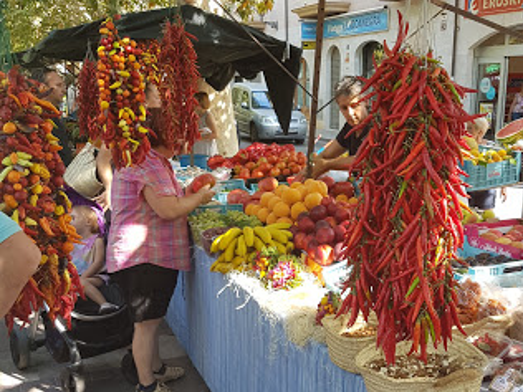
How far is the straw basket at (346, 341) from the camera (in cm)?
229.5
